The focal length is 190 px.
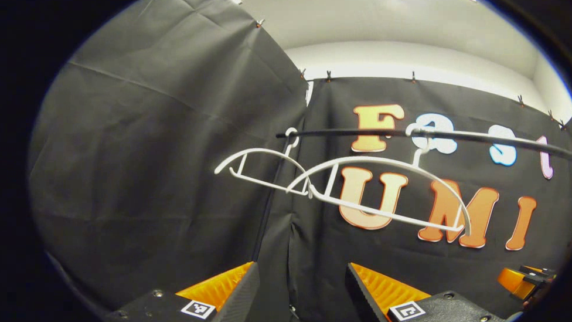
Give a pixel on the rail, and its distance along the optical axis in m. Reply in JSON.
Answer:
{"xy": [459, 136], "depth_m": 0.216}

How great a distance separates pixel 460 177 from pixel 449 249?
34.9cm

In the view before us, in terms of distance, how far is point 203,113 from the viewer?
56.7 cm

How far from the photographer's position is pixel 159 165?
44.6cm

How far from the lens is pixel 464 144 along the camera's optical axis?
21.35 inches

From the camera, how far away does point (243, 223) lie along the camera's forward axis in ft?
2.358

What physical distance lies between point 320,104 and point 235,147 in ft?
2.182

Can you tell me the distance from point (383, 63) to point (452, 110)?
4.166 feet

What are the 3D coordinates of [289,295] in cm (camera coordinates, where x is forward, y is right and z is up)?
(82.3, 0.0, -86.9)

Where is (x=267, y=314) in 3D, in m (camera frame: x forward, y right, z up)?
(0.671, -0.134, -0.915)

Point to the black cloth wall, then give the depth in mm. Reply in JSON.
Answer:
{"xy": [166, 157], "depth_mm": 465}

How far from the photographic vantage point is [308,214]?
91.5cm

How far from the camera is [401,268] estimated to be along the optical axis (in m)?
0.541

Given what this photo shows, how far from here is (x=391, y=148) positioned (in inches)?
29.29

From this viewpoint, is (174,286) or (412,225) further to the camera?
(412,225)

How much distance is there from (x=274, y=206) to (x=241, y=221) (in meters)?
0.211

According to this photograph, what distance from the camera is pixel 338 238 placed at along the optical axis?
0.779m

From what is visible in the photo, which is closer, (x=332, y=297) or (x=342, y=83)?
(x=332, y=297)

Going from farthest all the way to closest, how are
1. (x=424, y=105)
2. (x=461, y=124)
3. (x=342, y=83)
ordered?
(x=342, y=83)
(x=424, y=105)
(x=461, y=124)
